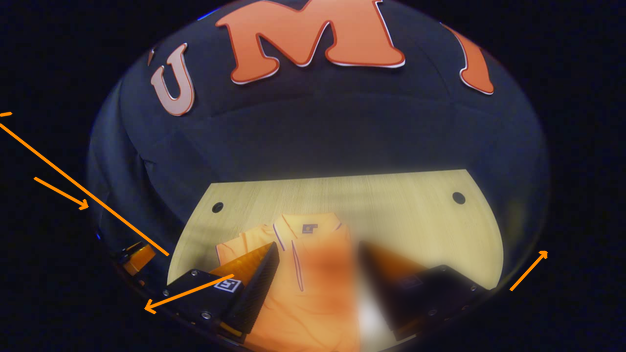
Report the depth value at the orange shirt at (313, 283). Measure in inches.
10.6
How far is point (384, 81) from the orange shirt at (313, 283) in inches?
19.9
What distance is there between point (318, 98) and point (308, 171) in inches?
11.2
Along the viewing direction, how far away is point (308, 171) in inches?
20.7
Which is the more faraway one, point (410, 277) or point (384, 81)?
point (384, 81)
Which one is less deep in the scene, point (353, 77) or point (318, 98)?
point (353, 77)
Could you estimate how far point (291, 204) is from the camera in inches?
18.6
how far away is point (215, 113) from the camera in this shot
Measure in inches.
13.2
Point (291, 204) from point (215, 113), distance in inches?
15.2
